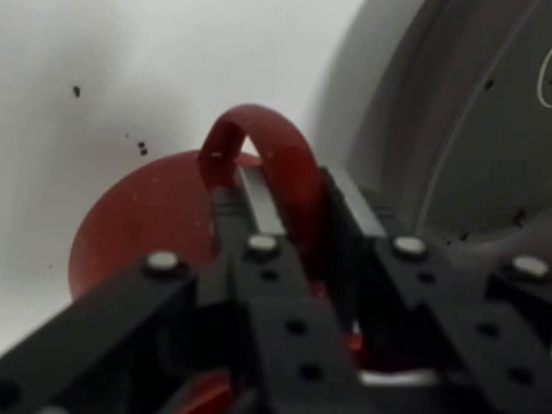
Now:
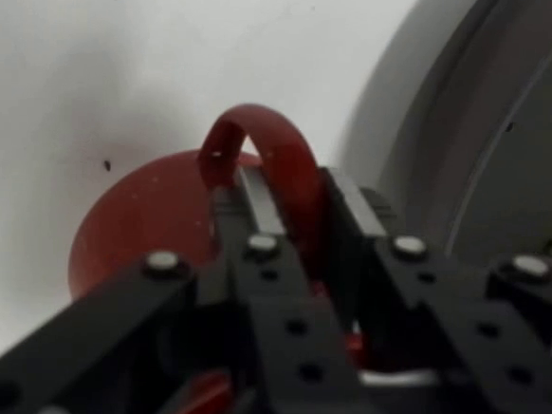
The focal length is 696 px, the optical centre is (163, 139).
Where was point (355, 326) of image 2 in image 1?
on the gripper
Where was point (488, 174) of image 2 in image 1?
[464, 131]
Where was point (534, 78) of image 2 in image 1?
[522, 6]
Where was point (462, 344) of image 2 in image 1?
on the gripper
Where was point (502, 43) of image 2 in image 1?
out of view
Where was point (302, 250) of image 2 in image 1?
on the gripper
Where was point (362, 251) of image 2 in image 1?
on the gripper
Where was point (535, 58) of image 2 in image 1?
out of view
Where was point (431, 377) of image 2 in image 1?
on the gripper
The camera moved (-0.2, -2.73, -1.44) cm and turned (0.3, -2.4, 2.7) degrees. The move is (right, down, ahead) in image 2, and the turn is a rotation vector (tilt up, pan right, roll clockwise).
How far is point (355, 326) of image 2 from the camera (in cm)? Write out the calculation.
In image 1: it moves with the camera, so can't triangulate
Depth by eye ≈ 13.7 cm
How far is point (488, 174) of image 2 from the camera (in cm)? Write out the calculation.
In image 1: (464, 131)
Lens distortion: small
Corrected for the turn = (464, 131) rotated by (-0.3, 2.4, -2.7) degrees = (499, 119)
Parallax in y = 119 − 174 = -55 px
Pixels from centre = 119 − 139 = -20 px
Depth = (focal length × move down − pixels from centre × move ahead) ÷ parallax = (696 × (-2.73) − (-20) × (-1.44)) ÷ (-55) = (-1900.08 − 28.8) ÷ (-55) = -1928.88 ÷ (-55) = 35.1 cm
